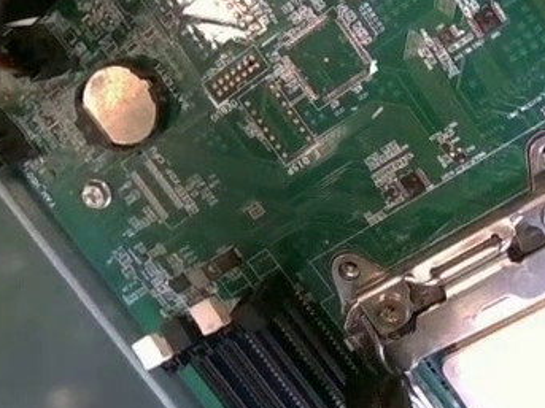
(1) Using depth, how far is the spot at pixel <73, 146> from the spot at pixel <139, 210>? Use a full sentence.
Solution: distance from the spot at pixel <73, 146> to the spot at pixel <139, 210> is roughly 2.4cm
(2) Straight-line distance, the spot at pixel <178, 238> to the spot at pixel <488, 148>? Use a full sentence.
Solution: Measured point to point, the spot at pixel <178, 238> and the spot at pixel <488, 148> are 8.4cm apart.
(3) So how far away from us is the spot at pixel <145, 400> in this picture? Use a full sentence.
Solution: Along the camera's viewing axis, the spot at pixel <145, 400> is 17.7cm out.
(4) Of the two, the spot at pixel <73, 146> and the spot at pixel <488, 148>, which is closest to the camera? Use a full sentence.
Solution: In the comparison between the spot at pixel <73, 146> and the spot at pixel <488, 148>, the closer to the camera is the spot at pixel <488, 148>.
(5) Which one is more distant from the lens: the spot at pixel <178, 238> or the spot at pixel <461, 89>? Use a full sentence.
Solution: Measured from the camera, the farther of the spot at pixel <178, 238> and the spot at pixel <461, 89> is the spot at pixel <178, 238>.
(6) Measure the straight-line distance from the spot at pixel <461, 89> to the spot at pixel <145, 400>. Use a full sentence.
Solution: As the crow flies, the spot at pixel <461, 89> to the spot at pixel <145, 400> is 11.7cm.
